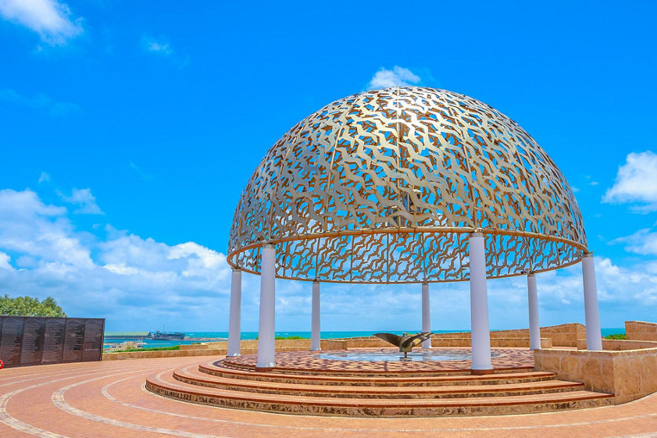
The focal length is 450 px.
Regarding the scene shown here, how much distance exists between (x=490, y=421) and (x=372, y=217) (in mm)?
7458

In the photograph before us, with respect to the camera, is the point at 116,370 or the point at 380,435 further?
the point at 116,370

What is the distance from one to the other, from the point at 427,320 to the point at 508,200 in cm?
1211

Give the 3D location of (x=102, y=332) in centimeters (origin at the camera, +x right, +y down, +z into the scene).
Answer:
(-1492, 767, 3106)

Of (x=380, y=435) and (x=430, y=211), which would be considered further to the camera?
(x=430, y=211)

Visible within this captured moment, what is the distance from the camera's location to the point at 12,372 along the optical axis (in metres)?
23.1

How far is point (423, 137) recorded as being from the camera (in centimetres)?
1617

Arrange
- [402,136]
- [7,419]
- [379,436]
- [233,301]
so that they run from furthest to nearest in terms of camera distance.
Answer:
[233,301] > [402,136] > [7,419] > [379,436]

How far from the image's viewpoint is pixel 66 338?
29209 millimetres

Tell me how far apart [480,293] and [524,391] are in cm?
332

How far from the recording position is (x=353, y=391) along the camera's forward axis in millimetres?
12167

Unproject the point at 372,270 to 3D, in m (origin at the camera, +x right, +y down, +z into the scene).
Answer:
(2.59, 2.99, 25.45)

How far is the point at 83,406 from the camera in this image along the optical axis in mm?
12797

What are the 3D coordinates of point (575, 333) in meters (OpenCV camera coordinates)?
(17.60, 8.15, 29.84)

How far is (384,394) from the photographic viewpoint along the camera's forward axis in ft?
39.7

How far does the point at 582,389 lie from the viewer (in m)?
11.8

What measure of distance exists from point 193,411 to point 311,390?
3.14m

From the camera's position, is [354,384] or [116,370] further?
[116,370]

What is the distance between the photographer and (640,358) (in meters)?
11.9

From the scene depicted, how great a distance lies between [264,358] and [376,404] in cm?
655

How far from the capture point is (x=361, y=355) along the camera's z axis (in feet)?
73.8

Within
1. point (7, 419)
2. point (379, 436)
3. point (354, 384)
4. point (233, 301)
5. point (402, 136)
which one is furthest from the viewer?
point (233, 301)

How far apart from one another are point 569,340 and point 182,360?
86.6 feet
